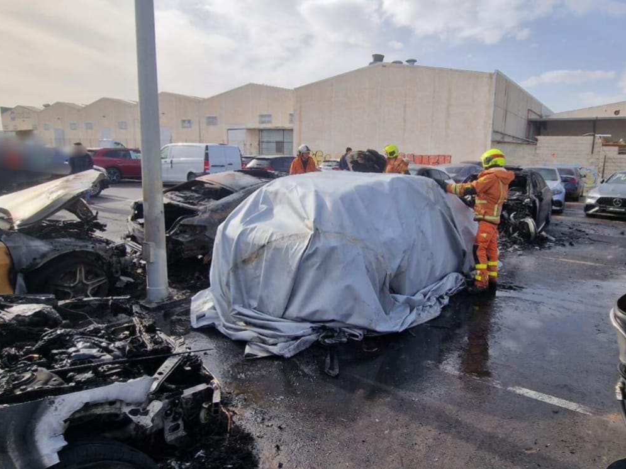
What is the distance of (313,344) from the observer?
4.06 meters

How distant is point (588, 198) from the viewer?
485 inches

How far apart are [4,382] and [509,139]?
3041 centimetres

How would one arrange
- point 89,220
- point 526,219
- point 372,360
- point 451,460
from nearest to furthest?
point 451,460, point 372,360, point 89,220, point 526,219

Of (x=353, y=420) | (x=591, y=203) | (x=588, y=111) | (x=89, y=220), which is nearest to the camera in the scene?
(x=353, y=420)

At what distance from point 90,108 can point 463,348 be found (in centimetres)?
4387

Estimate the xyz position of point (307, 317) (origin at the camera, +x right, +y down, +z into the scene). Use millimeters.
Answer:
(-26, 760, 4117)

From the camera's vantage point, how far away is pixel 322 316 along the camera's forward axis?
13.4ft

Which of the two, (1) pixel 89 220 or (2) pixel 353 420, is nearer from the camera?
(2) pixel 353 420

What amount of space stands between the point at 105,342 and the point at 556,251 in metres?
8.28

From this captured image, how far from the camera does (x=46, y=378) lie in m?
2.08

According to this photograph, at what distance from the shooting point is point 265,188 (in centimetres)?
501

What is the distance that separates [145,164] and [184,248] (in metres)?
1.35

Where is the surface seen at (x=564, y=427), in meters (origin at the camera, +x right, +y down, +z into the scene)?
(1.67, 1.28, 2.74)

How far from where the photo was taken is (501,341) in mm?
4162

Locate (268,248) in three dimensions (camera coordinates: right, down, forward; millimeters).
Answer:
(-394, 134, 4317)

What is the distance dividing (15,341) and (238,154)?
1748 centimetres

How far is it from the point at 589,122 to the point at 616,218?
81.1ft

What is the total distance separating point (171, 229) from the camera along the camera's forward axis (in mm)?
6289

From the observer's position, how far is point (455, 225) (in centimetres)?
554

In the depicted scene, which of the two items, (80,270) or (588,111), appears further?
(588,111)

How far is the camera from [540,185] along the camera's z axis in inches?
384

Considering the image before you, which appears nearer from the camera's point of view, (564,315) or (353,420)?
(353,420)
